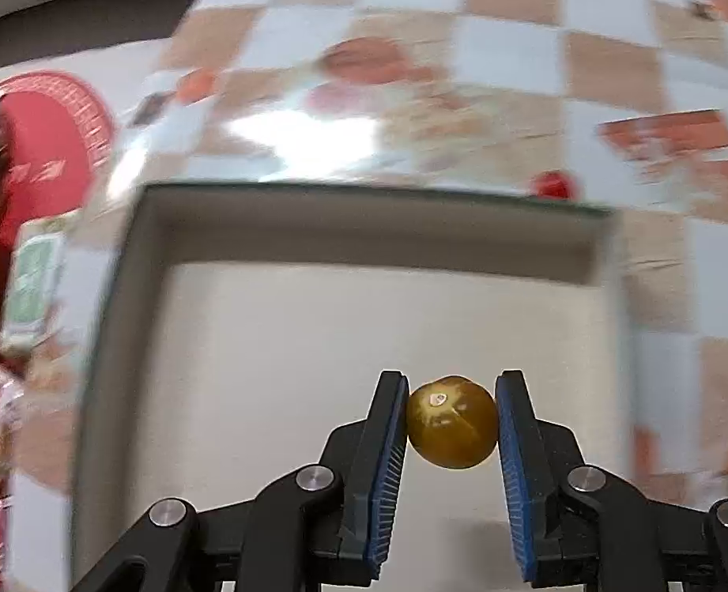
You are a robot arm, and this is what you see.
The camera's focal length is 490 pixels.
how about the point at x=248, y=36, is it farther than 10 cm from the camera
Yes or no? -> Yes
Range to the point at x=198, y=69, in centimetres? Number only. -> 27.2
Tell me the distance between the camera and the point at x=689, y=130. In centimetres, please. Number only. -> 21.8
distance the point at x=689, y=130 and the point at x=408, y=303
In centimetres, please. Number only. -> 18.9
Does the point at x=364, y=398 lie beyond 29 cm of the camera? Yes or no? -> No
How far does the camera sit from the point at x=684, y=356, in centimetres? Number only. -> 18.2
Checking: how far is the point at x=408, y=303 from my camera right now, in centimetres? Number only. -> 20.4
